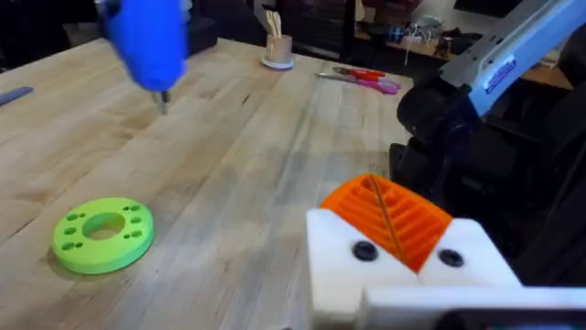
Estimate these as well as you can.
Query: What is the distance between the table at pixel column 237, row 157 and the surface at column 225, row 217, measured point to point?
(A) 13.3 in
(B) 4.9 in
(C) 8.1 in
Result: (B)
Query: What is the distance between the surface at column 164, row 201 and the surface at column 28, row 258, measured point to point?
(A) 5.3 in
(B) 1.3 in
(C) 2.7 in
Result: (A)
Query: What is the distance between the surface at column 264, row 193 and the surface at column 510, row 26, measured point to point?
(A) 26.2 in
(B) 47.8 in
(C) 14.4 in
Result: (C)
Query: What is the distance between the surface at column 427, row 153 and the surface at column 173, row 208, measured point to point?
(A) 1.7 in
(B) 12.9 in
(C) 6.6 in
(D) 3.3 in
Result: (B)
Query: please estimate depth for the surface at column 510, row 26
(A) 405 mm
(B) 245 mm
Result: (A)
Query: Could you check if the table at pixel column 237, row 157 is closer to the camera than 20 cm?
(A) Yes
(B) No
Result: (B)
